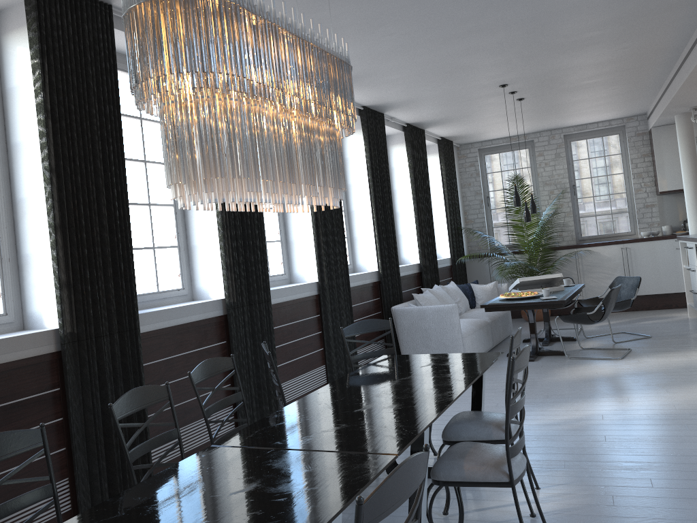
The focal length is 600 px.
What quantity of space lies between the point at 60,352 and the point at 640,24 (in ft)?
18.4

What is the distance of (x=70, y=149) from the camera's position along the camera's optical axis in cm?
366

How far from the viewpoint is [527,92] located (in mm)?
7900

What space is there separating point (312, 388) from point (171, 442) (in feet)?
6.44

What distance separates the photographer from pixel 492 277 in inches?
425

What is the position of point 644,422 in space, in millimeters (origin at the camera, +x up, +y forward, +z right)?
(-1359, 4426, 2170)

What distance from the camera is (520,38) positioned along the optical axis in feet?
18.7

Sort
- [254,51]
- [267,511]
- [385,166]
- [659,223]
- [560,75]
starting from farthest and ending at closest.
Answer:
[659,223] → [385,166] → [560,75] → [254,51] → [267,511]

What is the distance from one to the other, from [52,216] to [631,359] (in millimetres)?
5843

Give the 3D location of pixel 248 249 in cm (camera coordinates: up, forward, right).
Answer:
(-11, 517, -86)

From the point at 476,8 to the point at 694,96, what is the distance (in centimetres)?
453

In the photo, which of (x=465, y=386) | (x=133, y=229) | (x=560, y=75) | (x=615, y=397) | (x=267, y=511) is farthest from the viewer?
(x=560, y=75)

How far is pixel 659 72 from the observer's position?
7.58 m

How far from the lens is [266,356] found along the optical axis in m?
3.75

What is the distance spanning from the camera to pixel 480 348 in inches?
292

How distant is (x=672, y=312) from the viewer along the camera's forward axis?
31.2 feet

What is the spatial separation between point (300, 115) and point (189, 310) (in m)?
2.55

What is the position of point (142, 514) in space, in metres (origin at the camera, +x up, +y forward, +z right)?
(-0.90, 1.95, -0.67)

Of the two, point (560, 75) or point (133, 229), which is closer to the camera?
point (133, 229)

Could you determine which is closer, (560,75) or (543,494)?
(543,494)

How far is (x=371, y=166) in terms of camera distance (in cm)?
766

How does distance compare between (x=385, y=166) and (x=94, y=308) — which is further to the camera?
(x=385, y=166)

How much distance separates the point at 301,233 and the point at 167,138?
4.38m
